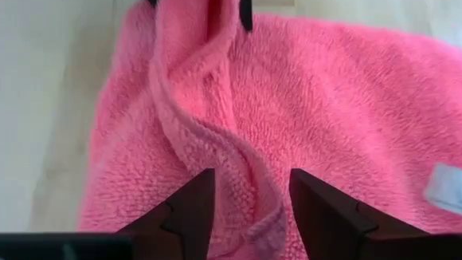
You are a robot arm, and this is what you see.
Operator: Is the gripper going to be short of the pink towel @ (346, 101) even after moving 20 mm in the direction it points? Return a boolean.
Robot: true
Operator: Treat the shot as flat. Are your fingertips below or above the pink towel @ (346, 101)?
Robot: below
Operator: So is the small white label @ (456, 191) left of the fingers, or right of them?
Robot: right
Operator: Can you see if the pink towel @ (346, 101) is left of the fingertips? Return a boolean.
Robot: false
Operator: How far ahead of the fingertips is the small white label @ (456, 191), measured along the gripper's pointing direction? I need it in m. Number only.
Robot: 0.010
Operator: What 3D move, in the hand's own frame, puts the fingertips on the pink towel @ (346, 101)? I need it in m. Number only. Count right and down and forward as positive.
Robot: [0.053, -0.022, 0.043]
